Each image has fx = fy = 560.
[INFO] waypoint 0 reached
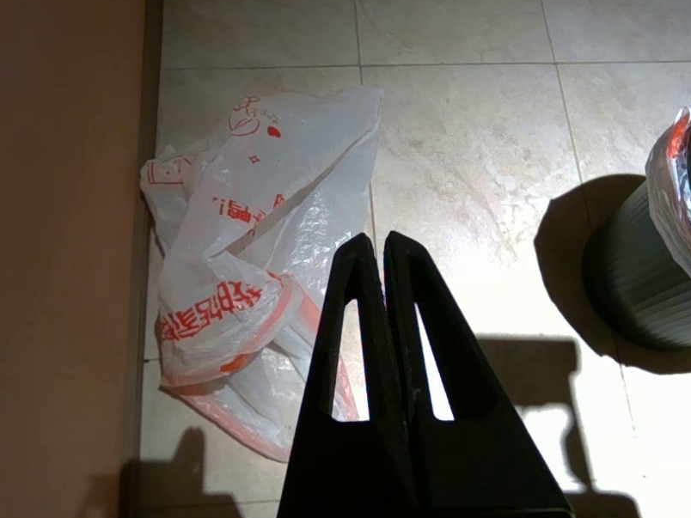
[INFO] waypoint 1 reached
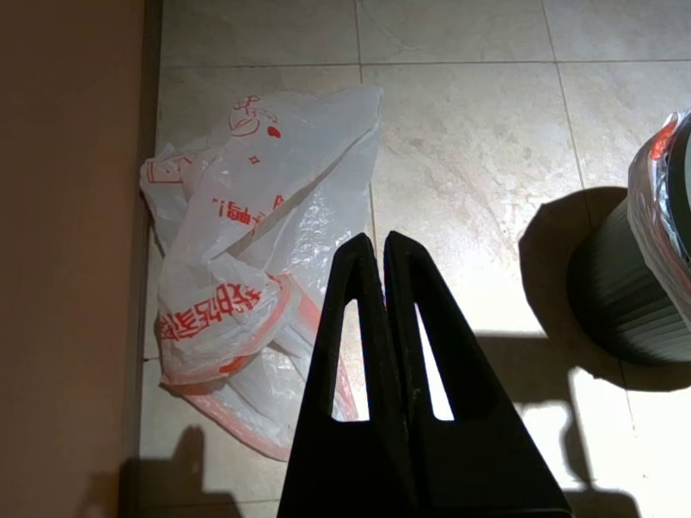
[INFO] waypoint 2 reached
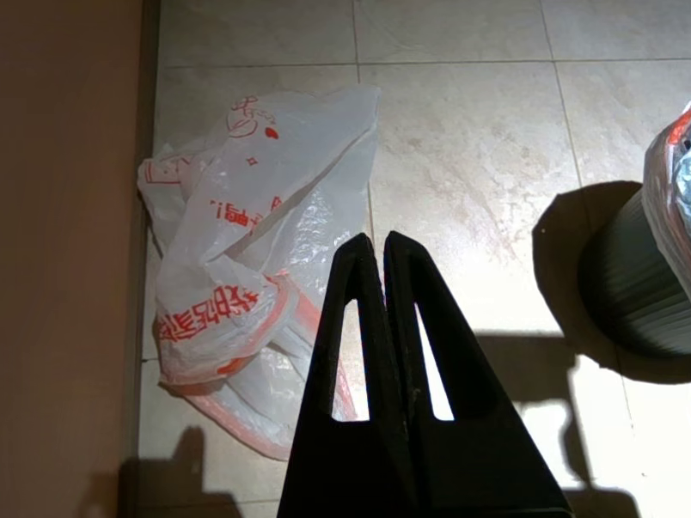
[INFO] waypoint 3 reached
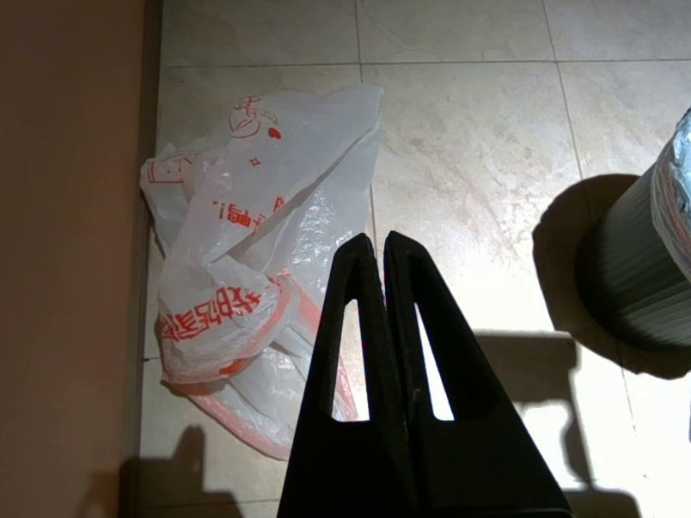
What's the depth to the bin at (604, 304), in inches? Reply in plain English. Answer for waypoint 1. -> The estimated depth of the bin at (604, 304) from the camera is 29.9 in.
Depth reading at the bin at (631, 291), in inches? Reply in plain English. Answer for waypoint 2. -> Looking through the camera, the bin at (631, 291) is about 27.7 in away.
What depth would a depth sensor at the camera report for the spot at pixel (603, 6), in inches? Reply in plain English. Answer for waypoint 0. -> The picture puts the spot at pixel (603, 6) at a depth of 41.9 in.
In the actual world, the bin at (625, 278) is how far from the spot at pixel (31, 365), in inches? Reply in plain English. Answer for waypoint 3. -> A string stretched from the bin at (625, 278) to the spot at pixel (31, 365) would measure 25.9 in.
